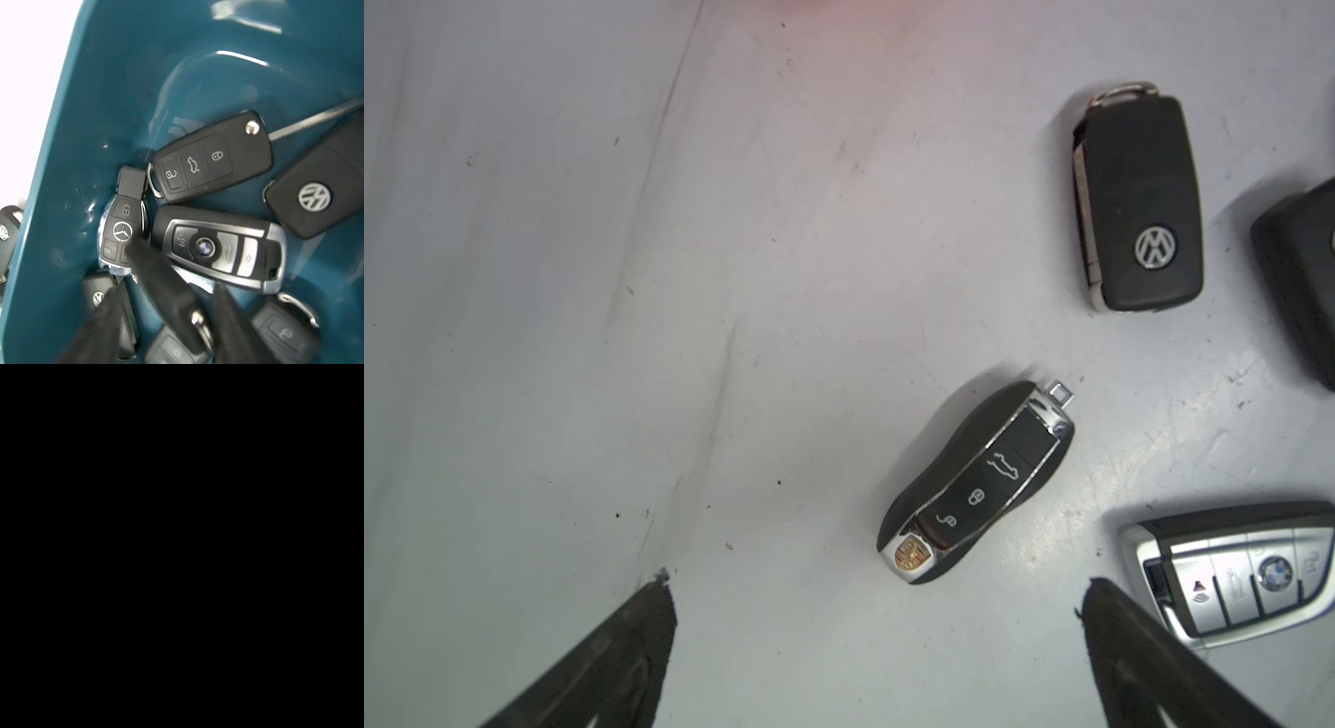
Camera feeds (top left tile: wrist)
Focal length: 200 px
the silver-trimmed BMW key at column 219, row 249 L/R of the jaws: right
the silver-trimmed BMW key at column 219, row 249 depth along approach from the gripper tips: 2.3 cm
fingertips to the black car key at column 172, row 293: 1.5 cm
